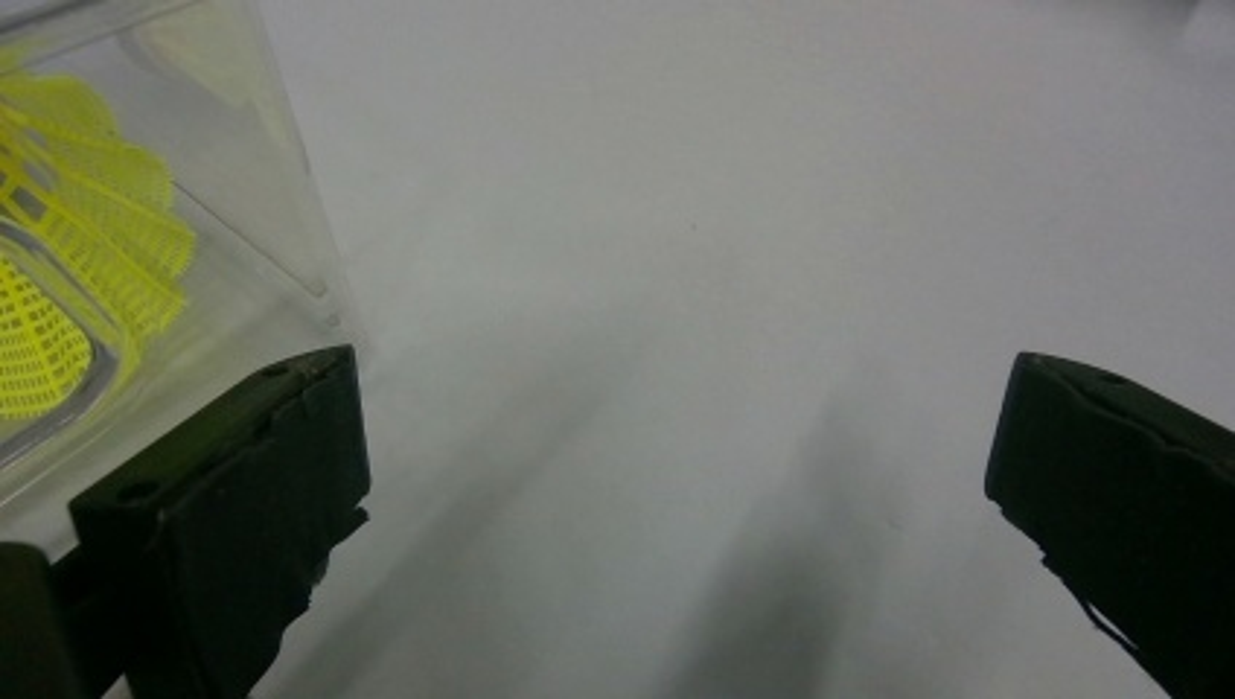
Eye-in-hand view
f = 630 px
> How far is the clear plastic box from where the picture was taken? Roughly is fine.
It's roughly 16 centimeters from the lens.
